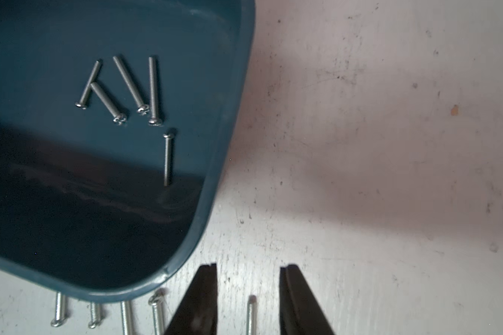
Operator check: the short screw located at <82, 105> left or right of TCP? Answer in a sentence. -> The side of the gripper that the short screw located at <82, 105> is on is the left.
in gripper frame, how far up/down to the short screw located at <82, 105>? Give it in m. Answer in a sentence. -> The up/down offset of the short screw located at <82, 105> from the tool axis, in gripper coordinates, is 0.028 m up.
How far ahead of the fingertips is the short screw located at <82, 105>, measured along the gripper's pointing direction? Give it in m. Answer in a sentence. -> Measured along the approach axis, the fingertips are short of the short screw located at <82, 105> by 0.103 m.
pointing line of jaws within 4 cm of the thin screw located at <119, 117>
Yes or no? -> No
